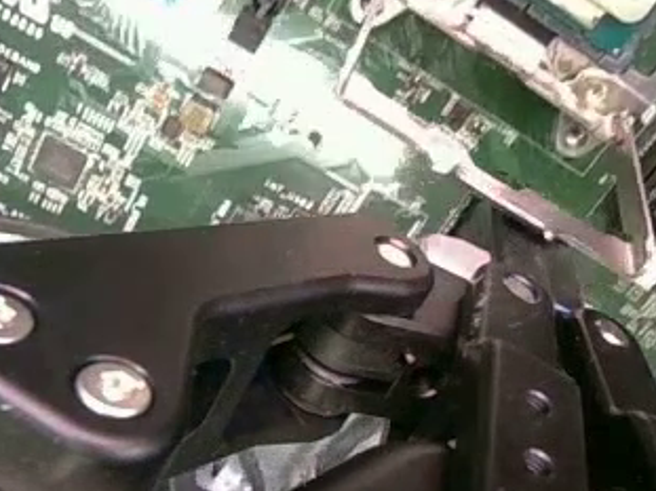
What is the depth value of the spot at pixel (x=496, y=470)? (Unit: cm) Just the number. 8
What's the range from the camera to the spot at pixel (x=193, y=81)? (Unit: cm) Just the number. 20
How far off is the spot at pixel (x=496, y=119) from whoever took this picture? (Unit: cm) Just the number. 19
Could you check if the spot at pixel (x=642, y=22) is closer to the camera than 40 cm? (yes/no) Yes.
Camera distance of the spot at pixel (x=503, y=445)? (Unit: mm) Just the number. 80
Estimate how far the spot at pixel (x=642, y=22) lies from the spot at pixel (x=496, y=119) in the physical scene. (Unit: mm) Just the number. 39
